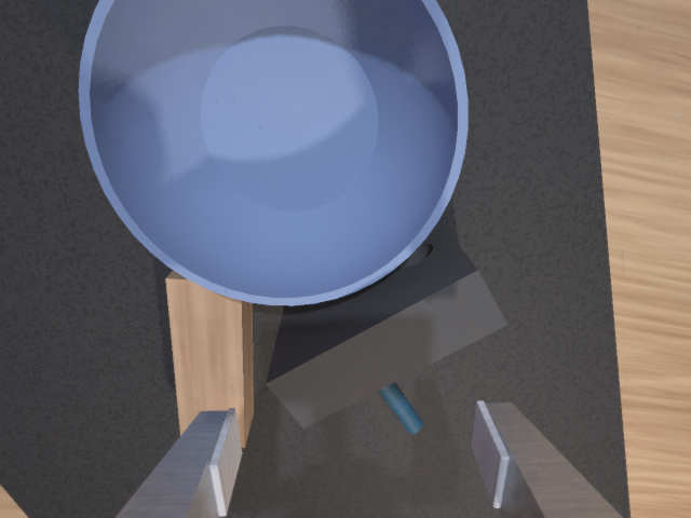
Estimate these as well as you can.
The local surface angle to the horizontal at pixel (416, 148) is 57 deg.
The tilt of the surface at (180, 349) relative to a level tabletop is 0 deg.
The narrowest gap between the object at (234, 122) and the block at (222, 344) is 10 millimeters.
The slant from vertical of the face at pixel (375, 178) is 46 deg.
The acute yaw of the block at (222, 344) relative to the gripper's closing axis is 85 deg.
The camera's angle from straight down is 22 deg.
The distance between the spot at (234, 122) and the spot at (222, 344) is 93 millimeters.
